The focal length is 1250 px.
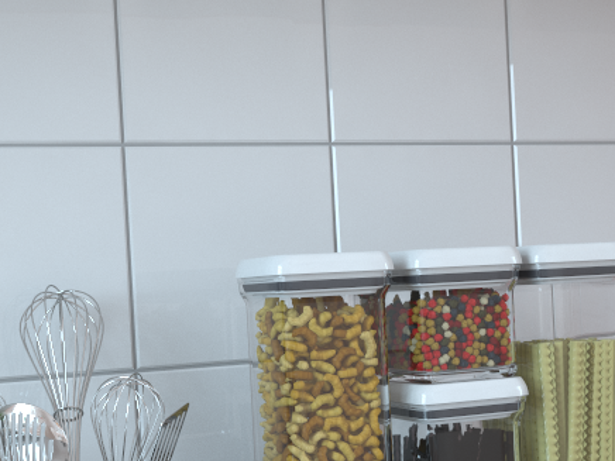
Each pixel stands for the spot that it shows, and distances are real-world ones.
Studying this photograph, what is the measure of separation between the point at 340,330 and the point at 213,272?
22 centimetres

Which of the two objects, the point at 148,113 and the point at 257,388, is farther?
the point at 148,113

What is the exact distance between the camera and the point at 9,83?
1.00 meters

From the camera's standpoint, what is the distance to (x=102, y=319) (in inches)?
38.2

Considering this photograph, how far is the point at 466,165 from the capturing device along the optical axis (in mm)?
1160

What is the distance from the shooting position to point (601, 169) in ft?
4.00

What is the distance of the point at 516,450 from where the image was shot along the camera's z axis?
3.03 feet

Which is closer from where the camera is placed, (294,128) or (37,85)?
(37,85)

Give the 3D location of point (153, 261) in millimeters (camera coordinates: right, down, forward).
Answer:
(-128, 26, 1040)

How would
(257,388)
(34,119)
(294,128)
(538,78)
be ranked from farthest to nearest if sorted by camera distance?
(538,78), (294,128), (34,119), (257,388)

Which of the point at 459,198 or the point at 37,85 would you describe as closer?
the point at 37,85

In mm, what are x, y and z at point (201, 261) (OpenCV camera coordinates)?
(-90, 27, 1056)

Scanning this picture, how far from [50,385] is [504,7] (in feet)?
1.83

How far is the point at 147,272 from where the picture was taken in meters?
1.04

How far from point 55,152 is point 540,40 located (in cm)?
48

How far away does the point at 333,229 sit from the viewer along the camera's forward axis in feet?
3.63

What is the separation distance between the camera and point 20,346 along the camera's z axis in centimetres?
99

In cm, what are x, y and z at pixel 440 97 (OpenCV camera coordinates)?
(12, -12, 115)

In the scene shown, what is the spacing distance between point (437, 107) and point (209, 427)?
0.36 meters

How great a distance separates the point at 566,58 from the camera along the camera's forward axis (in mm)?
1210

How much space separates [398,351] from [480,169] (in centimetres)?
29

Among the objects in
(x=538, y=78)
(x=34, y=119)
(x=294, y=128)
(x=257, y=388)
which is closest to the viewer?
(x=257, y=388)

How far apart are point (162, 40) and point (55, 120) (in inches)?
4.5
